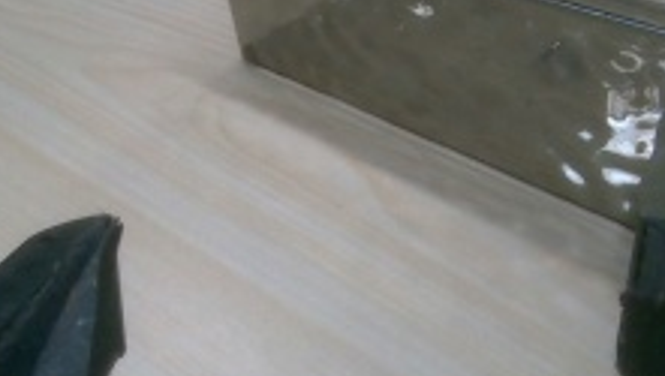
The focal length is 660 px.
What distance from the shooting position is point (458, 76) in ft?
0.762

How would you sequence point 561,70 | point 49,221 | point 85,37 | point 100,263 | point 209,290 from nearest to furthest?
point 100,263, point 561,70, point 209,290, point 49,221, point 85,37

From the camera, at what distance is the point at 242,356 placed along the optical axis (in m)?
0.206

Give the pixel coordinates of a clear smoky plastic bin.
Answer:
[516, 40]

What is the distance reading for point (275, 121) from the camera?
288 mm

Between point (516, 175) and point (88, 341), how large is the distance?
0.622 feet

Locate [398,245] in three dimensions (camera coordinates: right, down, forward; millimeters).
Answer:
(23, 20, 232)

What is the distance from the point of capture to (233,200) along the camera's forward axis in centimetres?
25.6

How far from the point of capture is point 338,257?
231 millimetres

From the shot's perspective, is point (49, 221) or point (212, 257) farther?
point (49, 221)

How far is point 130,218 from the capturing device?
0.836 ft

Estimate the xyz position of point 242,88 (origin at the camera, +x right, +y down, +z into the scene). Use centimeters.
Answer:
(-4.3, -4.7, 30.9)

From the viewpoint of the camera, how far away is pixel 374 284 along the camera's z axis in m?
0.221

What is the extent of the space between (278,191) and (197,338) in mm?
70

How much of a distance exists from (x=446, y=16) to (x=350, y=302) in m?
0.100

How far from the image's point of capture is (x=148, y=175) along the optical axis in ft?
0.892

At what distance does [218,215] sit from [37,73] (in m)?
0.157
